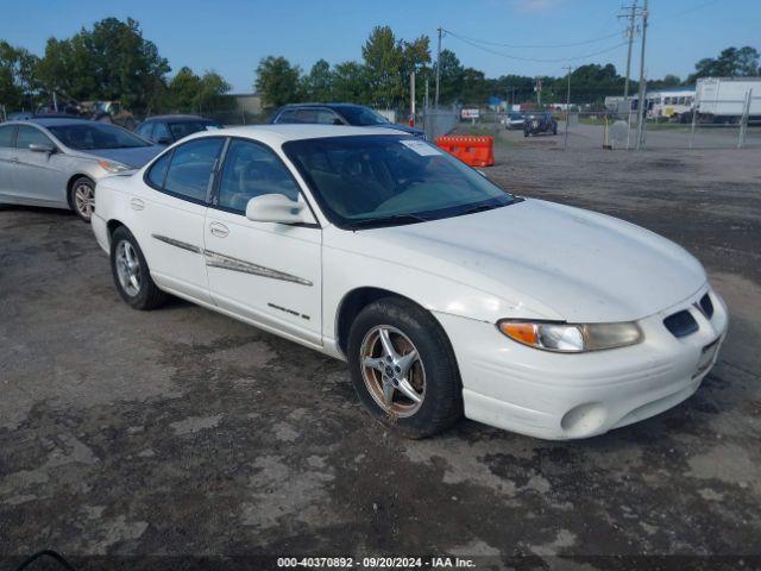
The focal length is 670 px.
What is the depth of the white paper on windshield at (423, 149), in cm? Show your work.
Edges: (399, 141), (441, 155)
Actual size ~ 29.9 cm
Apparent size = sqrt((441 - 399)**2 + (155 - 141)**2) = 44 px
Distance = focal length * actual size / apparent size = 670 * 29.9 / 44 = 455.3 cm
